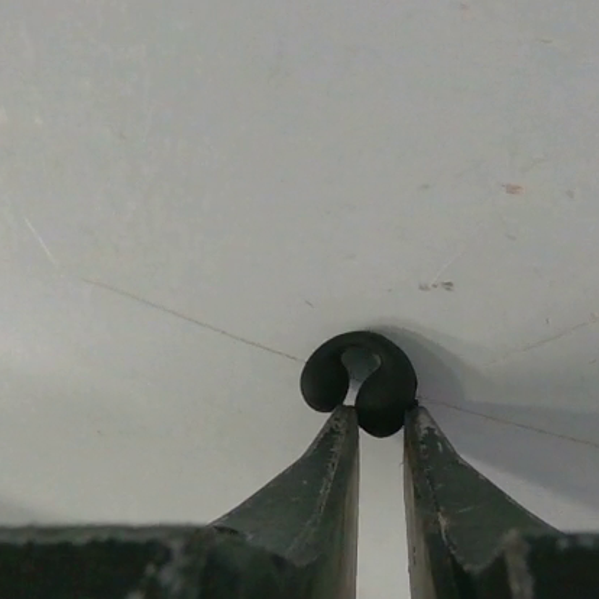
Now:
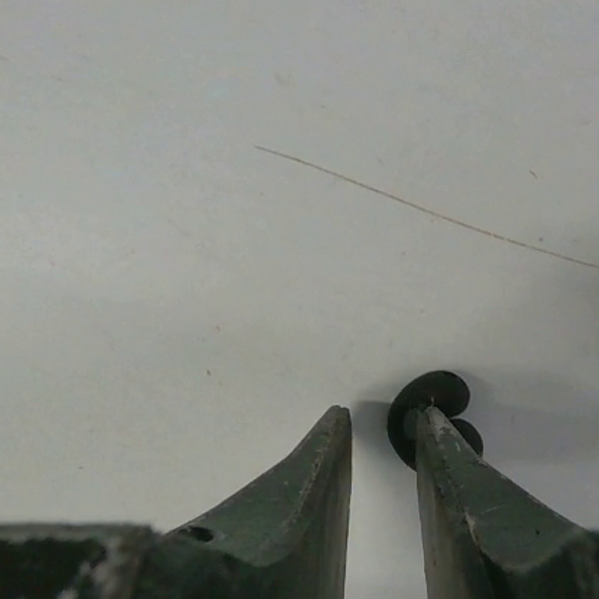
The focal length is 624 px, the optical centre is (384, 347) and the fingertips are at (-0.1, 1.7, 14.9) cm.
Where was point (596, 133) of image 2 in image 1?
[366, 265]
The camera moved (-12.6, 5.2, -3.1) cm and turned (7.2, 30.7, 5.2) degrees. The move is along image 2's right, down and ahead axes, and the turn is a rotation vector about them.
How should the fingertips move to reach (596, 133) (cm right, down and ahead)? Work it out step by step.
In image 1: (366, 265)
Lens distortion: small
Corrected for the turn = (366, 265) rotated by (-7.2, -30.7, -5.2) degrees = (-15, 358)
Parallax in x = -15 − 596 = -611 px
Pixels from centre = -15 − 384 = -399 px
Depth = (focal length × move right − pixels from centre × move ahead) ÷ parallax = (624 × (-12.6) − (-399) × (-3.1)) ÷ (-611) = (-7862.4 − 1236.9) ÷ (-611) = -9099.3 ÷ (-611) = 14.9 cm
Right of the camera = (x − centre x) × depth ÷ focal length = (596 − 384) × 14.9 ÷ 624 = 5.1 cm
Down from the camera = (y − centre y) × depth ÷ focal length = (133 − 347) × 14.9 ÷ 624 = -5.1 cm
From the fingertips = (right, down, depth) − fingertips = (5.1, -5.1, 14.9) − (-0.1, 1.7, 14.9) = (5.2, -6.8, 0.0) cm
Between the fingers? no
